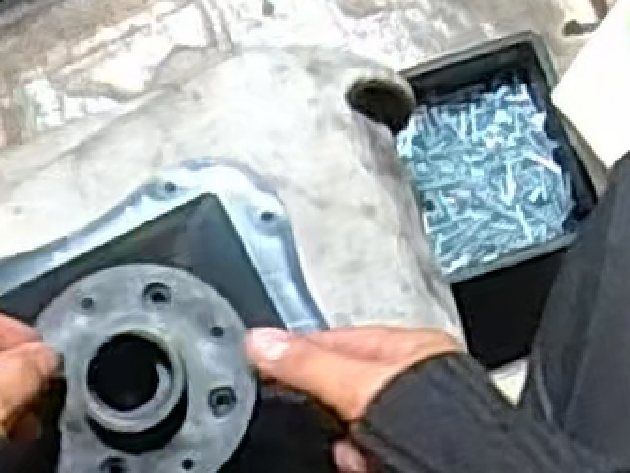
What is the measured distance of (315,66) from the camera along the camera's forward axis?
2.156ft

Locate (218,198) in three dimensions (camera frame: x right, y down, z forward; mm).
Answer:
(-46, -18, 642)

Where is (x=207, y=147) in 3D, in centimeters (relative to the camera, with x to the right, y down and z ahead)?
(-5.2, -4.3, 65.1)

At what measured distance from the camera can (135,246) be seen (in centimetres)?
63.8

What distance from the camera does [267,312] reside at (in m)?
0.629

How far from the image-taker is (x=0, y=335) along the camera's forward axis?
1.740 feet

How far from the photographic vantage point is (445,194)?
80.7cm

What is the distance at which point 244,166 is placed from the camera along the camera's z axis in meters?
0.646

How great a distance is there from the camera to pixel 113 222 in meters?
0.643

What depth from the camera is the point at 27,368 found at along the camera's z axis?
511mm

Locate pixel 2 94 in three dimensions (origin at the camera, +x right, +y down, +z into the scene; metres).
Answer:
(-0.215, -0.098, 0.933)

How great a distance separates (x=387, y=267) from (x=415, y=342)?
10.3 cm

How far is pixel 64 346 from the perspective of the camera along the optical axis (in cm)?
56.2

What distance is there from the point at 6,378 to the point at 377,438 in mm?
138
